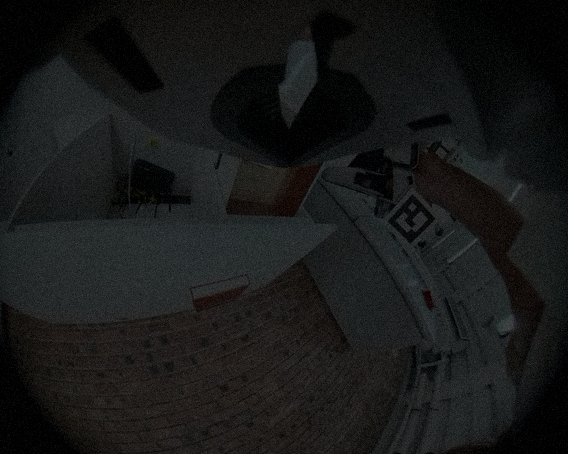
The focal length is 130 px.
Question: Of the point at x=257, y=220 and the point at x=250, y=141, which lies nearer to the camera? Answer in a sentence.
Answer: Between the point at x=257, y=220 and the point at x=250, y=141, the one that comes first in depth is the point at x=250, y=141.

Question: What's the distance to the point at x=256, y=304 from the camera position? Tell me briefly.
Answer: The point at x=256, y=304 is at a depth of 715 mm.

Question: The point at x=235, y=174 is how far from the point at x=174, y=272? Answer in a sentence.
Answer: The straight-line distance between the point at x=174, y=272 and the point at x=235, y=174 is 250 mm.

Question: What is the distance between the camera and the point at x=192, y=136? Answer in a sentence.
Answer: The point at x=192, y=136 lies at roughly 55 mm from the camera.

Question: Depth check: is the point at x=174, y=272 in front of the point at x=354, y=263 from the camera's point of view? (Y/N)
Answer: Y

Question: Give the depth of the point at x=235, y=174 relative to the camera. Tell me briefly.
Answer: The point at x=235, y=174 sits 291 mm from the camera.

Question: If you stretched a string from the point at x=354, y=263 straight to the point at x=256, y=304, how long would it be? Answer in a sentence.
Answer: The Euclidean distance from the point at x=354, y=263 to the point at x=256, y=304 measures 628 mm.

